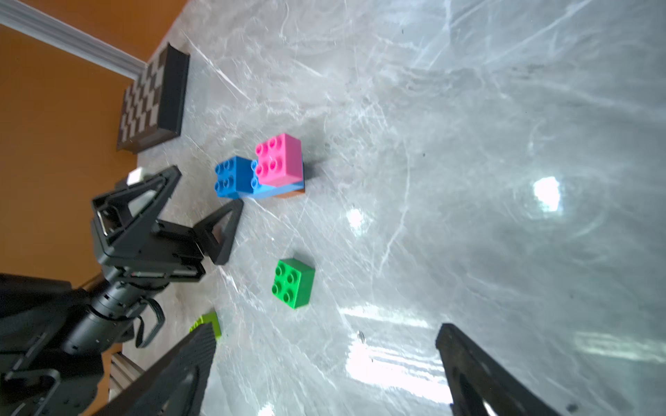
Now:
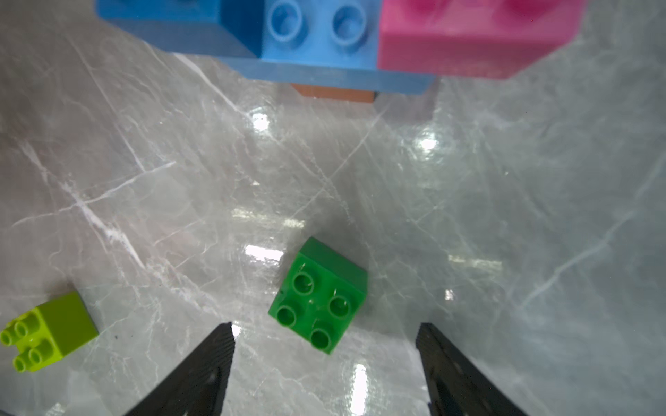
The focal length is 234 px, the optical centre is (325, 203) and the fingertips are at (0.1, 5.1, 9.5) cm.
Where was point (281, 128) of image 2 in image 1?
[278, 213]
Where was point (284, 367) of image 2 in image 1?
[290, 337]
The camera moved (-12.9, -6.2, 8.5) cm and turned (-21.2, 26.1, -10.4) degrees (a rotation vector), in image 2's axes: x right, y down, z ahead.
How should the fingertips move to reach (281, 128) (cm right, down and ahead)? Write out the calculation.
Match in image 1: (278, 213)
Lens distortion: small
Corrected for the turn = (278, 213) rotated by (21.2, -26.1, 10.4) degrees = (144, 89)
Parallax in x = 144 - 281 = -137 px
Pixels from centre = 144 - 325 = -181 px
Depth = (focal length × move right - pixels from centre × move ahead) / parallax = (234 × (-12.9) - (-181) × 8.5) / (-137) = (-3018.6 - (-1538.5)) / (-137) = -1480.1 / (-137) = 10.8 cm
Right of the camera ≈ -2.0 cm
Down from the camera ≈ -3.2 cm
From the fingertips = (right, down, depth) - fingertips = (-2.0, -3.2, 10.8) - (0.1, 5.1, 9.5) = (-2.1, -8.3, 1.3) cm
Would closing now pinch that exact spot? no
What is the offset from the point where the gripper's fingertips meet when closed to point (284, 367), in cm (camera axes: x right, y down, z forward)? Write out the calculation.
Match in image 1: (290, 337)
Lens distortion: small
Corrected for the turn = (290, 337) rotated by (21.2, -26.1, 10.4) degrees = (158, 234)
Parallax in y = 234 - 367 = -133 px
Pixels from centre = 234 - 203 = 31 px
Depth = (focal length × move down - pixels from centre × move ahead) / parallax = (234 × (-6.2) - 31 × 8.5) / (-133) = (-1450.8 - 263.5) / (-133) = -1714.3 / (-133) = 12.9 cm
Right of the camera ≈ -2.3 cm
Down from the camera ≈ 8.5 cm
From the fingertips = (right, down, depth) - fingertips = (-2.3, 8.5, 12.9) - (0.1, 5.1, 9.5) = (-2.4, 3.4, 3.4) cm
Would closing now pinch that exact spot? no
